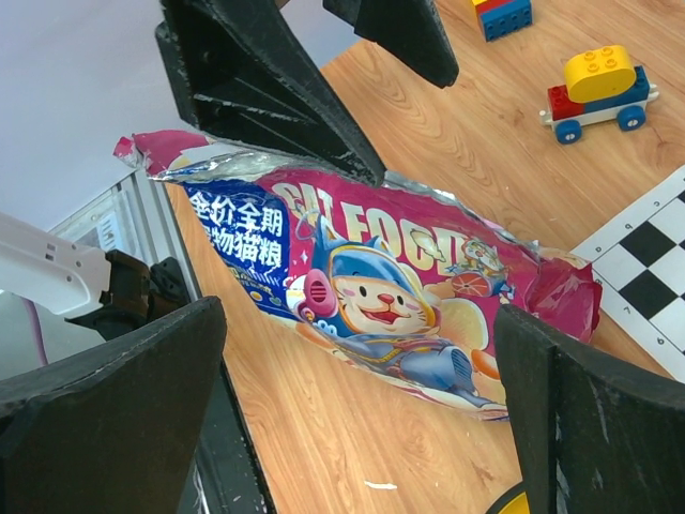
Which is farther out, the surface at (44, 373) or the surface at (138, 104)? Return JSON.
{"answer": "surface at (138, 104)"}

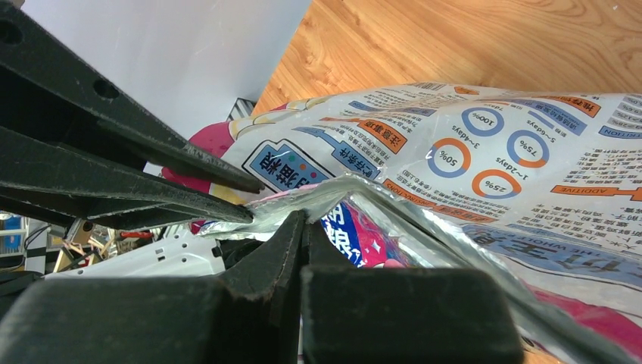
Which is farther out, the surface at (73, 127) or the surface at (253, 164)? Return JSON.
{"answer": "surface at (253, 164)"}

